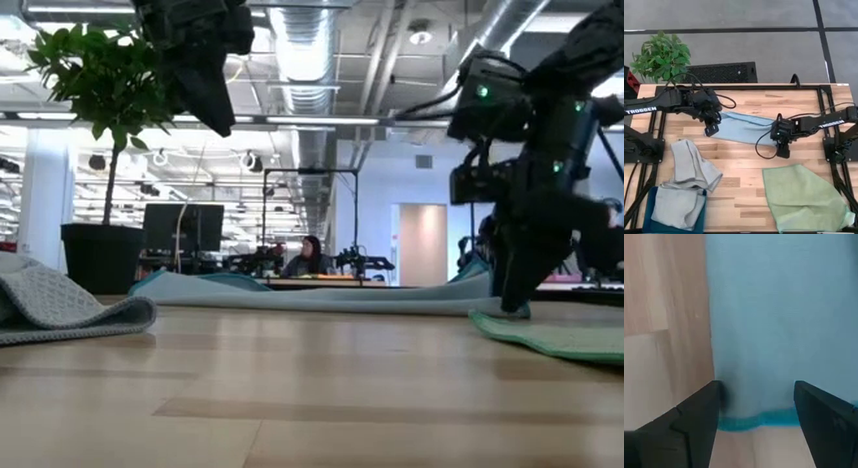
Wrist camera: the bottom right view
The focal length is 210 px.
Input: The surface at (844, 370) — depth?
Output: 11.8 centimetres
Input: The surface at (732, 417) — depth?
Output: 11.6 centimetres
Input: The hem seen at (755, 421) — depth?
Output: 11.7 centimetres
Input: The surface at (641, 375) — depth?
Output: 11.7 centimetres
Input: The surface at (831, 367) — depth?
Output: 11.8 centimetres
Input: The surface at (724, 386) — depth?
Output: 11.6 centimetres
